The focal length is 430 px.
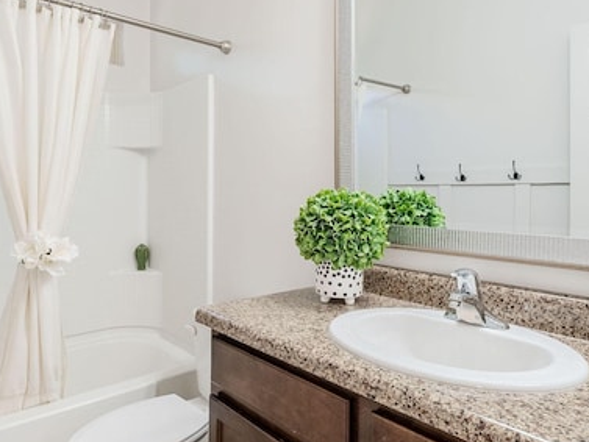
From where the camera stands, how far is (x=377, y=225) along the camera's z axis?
4.00ft

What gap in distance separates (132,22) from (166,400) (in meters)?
1.58

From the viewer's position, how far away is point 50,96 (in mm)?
1627

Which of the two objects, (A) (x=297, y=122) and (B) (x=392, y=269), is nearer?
(B) (x=392, y=269)

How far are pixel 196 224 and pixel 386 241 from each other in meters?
1.25

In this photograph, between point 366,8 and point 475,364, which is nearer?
point 475,364

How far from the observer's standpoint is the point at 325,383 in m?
0.86

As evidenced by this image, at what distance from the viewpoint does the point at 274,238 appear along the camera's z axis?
1789mm

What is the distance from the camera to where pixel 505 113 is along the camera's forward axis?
44.3 inches

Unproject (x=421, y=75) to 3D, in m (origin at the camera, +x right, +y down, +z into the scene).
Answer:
(0.38, -0.44, 1.29)

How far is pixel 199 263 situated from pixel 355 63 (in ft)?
4.29

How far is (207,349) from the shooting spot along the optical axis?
1.67 m

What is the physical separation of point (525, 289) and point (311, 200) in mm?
577

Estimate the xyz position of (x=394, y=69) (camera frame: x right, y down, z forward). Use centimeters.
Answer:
(32, -48, 135)

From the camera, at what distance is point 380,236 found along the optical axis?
123cm

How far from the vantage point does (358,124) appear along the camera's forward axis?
1.43m

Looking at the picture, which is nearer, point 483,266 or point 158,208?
point 483,266

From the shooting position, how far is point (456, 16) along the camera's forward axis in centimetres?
120

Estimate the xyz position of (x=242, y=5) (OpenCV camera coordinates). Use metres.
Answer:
(-0.24, -1.00, 1.90)

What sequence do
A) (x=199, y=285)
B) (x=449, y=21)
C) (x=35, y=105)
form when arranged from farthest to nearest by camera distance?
1. (x=199, y=285)
2. (x=35, y=105)
3. (x=449, y=21)

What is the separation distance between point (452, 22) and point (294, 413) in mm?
1099

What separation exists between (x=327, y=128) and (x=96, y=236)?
1.68 m

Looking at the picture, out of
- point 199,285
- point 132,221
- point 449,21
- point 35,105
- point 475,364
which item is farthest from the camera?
point 132,221
